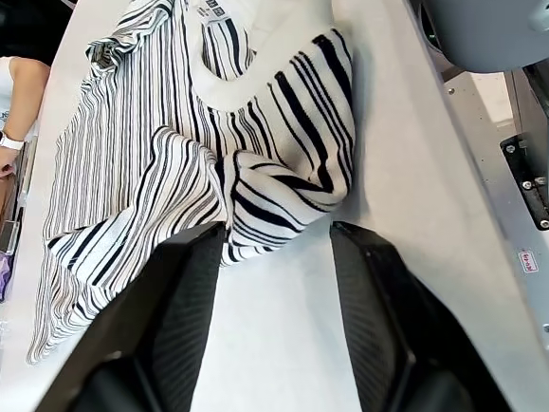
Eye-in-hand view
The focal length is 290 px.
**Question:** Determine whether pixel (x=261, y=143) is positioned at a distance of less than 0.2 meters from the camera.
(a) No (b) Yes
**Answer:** (b)

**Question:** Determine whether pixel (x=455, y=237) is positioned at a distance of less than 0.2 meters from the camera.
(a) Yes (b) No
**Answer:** (a)

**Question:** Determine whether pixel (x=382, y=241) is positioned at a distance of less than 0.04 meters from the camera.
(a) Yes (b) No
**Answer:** (b)

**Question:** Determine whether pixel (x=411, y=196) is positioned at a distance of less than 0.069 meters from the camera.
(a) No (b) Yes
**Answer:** (a)

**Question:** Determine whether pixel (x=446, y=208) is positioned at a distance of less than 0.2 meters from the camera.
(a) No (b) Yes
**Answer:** (b)

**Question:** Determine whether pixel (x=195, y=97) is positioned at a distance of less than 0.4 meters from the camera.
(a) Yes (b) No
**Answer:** (a)

